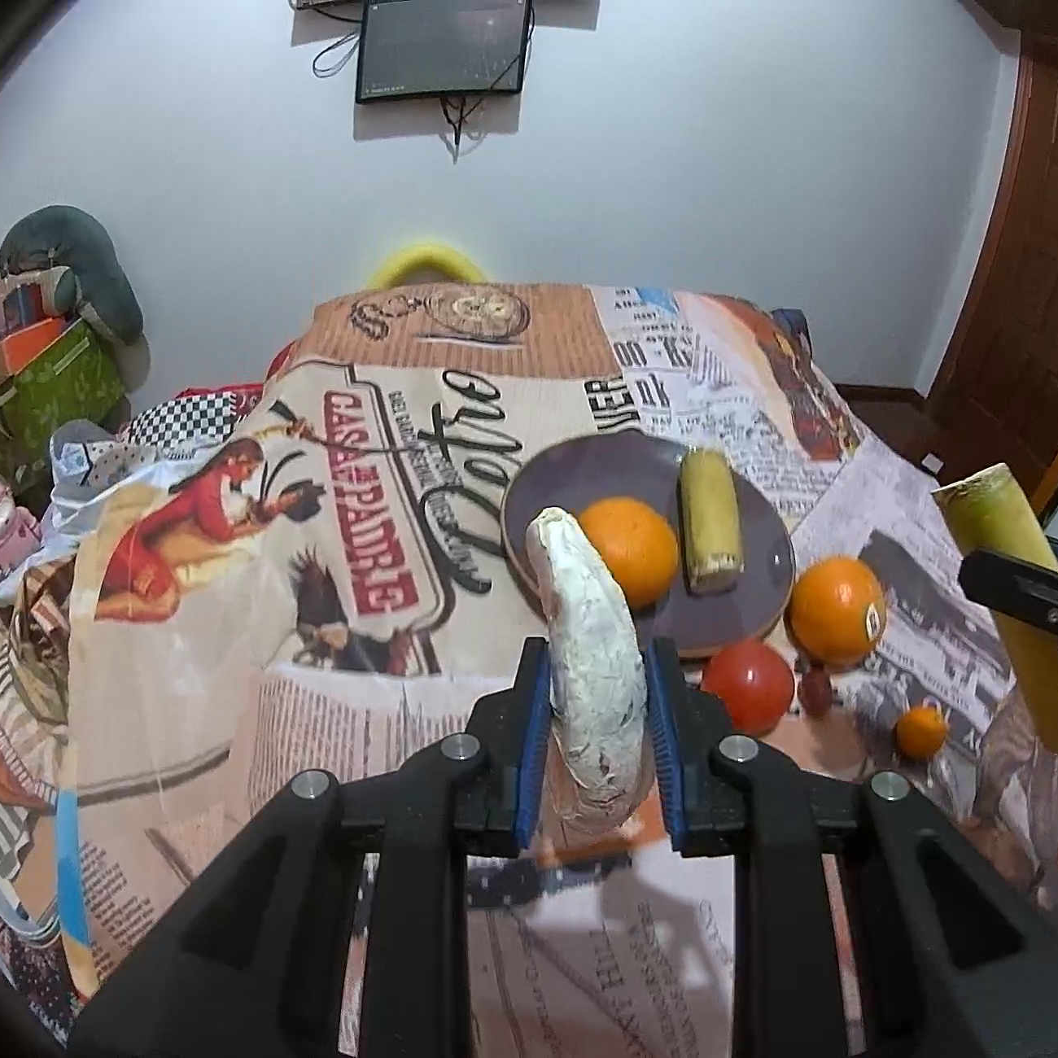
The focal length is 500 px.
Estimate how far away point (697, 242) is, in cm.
128.5
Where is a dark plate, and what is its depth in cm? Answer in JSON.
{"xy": [576, 472], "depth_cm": 35.1}
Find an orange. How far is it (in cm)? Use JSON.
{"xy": [635, 541], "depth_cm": 26.1}
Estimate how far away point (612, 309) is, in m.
0.599
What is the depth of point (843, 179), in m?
1.208
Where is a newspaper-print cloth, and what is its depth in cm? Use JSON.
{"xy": [318, 601], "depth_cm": 24.7}
